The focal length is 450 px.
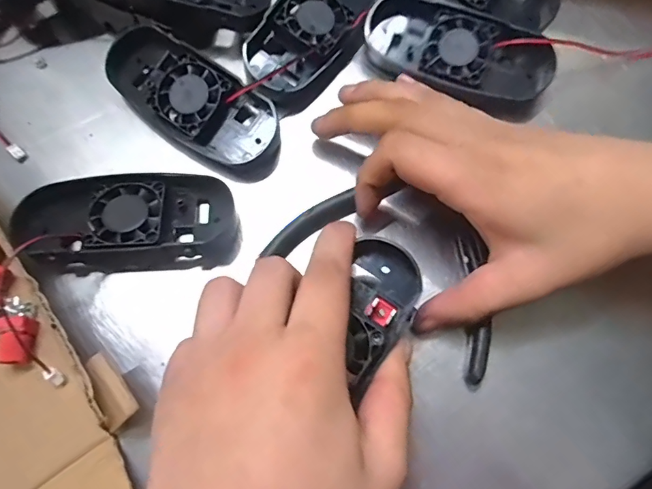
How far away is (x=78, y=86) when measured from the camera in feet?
1.058

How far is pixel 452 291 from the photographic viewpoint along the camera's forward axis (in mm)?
224

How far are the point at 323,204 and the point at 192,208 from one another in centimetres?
7.4

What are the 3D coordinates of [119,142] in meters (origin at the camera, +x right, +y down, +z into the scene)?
(-0.159, -0.079, 0.343)

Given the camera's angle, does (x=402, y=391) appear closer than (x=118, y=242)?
Yes

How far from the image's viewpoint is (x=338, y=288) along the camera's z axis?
18.8 centimetres

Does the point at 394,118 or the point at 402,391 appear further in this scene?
the point at 394,118

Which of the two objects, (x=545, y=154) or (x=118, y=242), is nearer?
(x=545, y=154)

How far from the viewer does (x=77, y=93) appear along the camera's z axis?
1.058 feet

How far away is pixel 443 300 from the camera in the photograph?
22.6cm

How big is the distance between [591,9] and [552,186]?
18.8 centimetres

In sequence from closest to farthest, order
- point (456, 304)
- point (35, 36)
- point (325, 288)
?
point (325, 288) < point (456, 304) < point (35, 36)

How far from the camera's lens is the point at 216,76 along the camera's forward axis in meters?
0.260

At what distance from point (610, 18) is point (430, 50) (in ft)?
0.433

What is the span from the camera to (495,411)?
0.366 metres

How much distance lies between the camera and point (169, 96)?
10.36 inches

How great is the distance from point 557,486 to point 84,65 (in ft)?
1.563

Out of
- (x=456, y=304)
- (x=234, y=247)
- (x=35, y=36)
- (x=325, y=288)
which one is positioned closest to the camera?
(x=325, y=288)

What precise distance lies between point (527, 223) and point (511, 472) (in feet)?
0.819

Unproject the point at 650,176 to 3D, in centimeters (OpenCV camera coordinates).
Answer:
(14.6, -3.1, 20.0)

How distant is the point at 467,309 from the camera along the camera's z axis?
21.8cm

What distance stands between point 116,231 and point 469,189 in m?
0.180

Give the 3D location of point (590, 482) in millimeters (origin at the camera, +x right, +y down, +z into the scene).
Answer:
(202, 182, 339)
